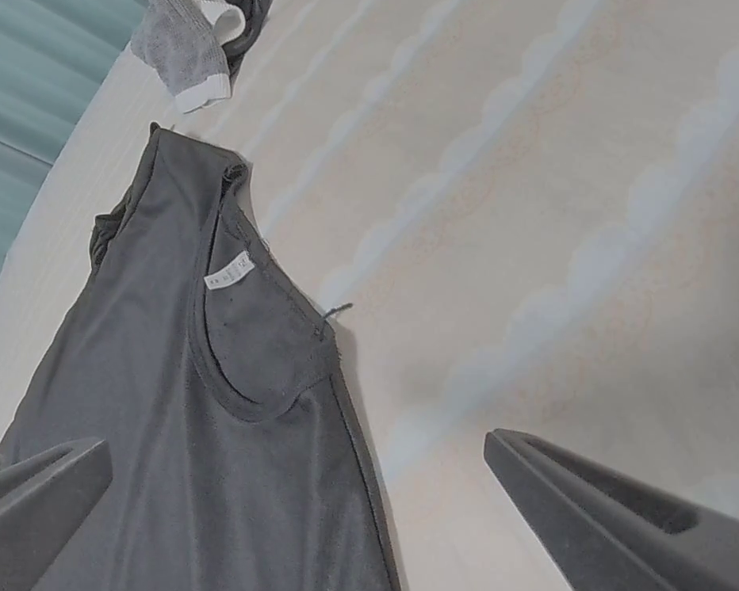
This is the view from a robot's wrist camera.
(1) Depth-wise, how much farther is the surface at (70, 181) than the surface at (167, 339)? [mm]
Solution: Around 481 mm.
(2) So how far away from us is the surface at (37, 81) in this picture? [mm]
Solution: Around 1127 mm.
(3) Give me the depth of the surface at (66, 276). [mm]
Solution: Around 502 mm.
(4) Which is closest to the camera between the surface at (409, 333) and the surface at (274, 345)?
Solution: The surface at (409, 333).
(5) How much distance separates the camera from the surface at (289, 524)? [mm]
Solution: Around 166 mm.
